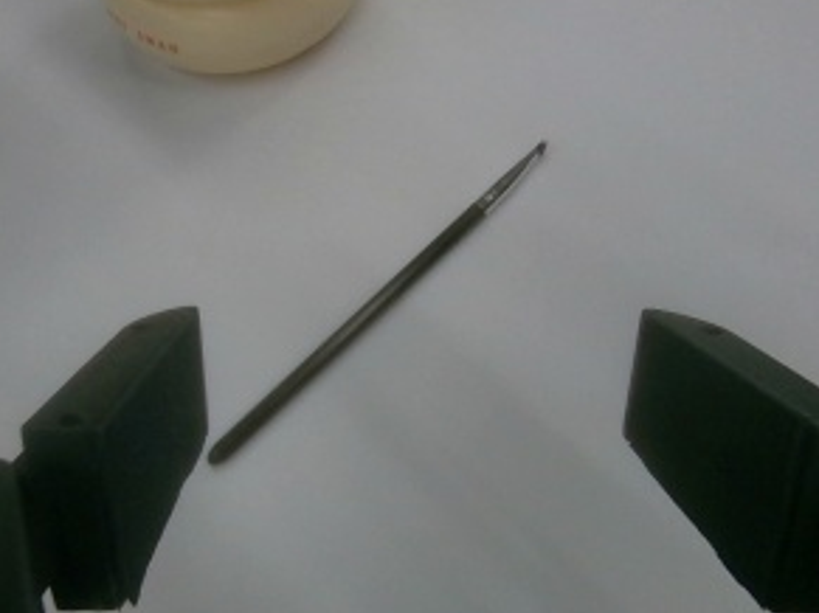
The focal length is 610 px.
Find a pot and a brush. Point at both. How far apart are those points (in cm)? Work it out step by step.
Pot: at (229, 9), depth ≈ 21.2 cm
Brush: at (384, 302), depth ≈ 19.6 cm
Difference in the image plane ≈ 11.5 cm
Depth difference = 21.2 − 19.6 = 1.6 cm
Distance = √(difference in the image plane² + depth difference²) = √(11.5² + 1.6²) = 11.6 cm
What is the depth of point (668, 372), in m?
0.088
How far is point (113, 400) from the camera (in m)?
0.070
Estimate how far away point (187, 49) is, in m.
0.224
